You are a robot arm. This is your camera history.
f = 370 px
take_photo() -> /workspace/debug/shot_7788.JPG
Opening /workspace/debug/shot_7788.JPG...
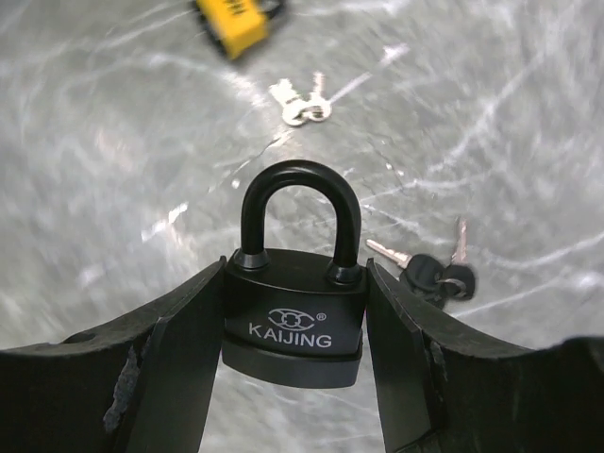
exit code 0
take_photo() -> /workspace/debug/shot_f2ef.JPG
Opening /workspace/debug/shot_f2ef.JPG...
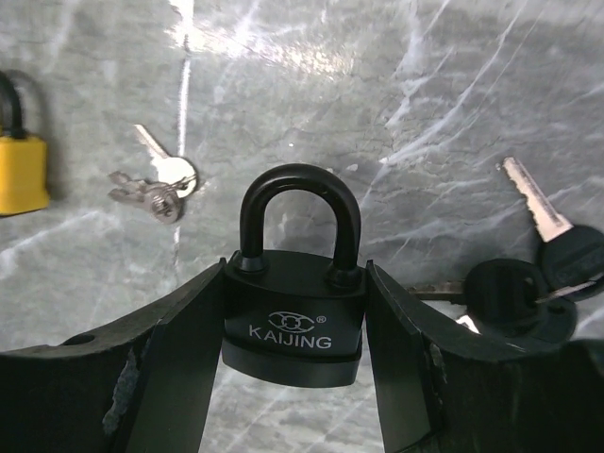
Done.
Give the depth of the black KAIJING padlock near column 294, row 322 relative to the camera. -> 12.5 cm
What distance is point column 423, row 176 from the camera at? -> 14.9 cm
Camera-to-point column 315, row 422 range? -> 20.8 cm
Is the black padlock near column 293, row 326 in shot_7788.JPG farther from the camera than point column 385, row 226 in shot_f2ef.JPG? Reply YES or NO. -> NO
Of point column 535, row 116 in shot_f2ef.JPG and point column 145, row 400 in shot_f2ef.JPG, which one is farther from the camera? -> point column 535, row 116 in shot_f2ef.JPG
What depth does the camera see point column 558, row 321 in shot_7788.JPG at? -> 28.3 cm
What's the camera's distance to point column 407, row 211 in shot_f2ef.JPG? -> 15.6 cm
